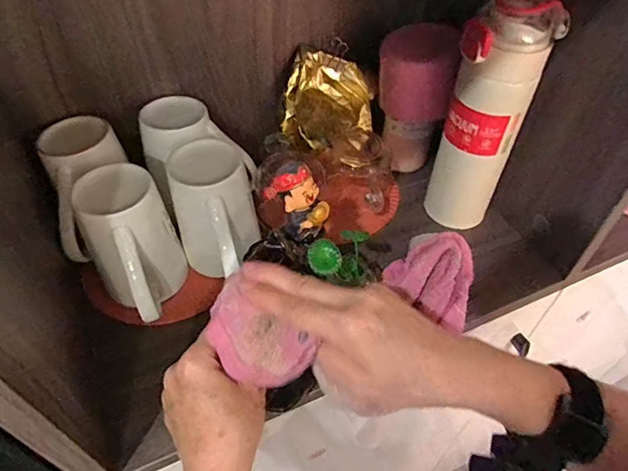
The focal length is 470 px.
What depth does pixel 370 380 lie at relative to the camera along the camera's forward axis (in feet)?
0.935

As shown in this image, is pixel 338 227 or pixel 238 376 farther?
pixel 338 227

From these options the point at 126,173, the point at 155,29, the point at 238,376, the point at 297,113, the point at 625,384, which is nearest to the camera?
the point at 238,376

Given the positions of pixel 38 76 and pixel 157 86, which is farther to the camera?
pixel 157 86

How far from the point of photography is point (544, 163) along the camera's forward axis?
0.454 m

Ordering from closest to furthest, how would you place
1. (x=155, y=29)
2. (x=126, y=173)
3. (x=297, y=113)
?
(x=126, y=173), (x=155, y=29), (x=297, y=113)

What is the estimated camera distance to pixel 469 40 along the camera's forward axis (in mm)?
381

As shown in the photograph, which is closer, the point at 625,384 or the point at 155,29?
the point at 155,29

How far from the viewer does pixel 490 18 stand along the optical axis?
366 millimetres

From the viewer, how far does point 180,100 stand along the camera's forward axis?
458 millimetres

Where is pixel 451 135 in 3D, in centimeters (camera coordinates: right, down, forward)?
(13.0, -9.5, 44.6)

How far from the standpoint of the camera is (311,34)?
0.495 metres

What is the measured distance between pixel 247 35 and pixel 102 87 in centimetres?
14.7

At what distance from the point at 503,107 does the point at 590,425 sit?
0.256 meters

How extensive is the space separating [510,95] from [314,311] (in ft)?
0.842

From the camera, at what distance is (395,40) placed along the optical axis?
46.1 cm

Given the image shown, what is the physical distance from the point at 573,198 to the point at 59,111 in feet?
1.586

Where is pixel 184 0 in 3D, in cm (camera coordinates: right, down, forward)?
(-11.6, -21.0, 42.2)

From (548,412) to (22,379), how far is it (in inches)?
11.79

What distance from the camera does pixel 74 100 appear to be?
0.431 meters

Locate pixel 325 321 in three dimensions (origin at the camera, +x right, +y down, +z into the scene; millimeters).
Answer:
(7, 52, 287)

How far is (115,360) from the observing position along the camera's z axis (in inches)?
15.82

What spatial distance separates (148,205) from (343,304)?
0.194 metres
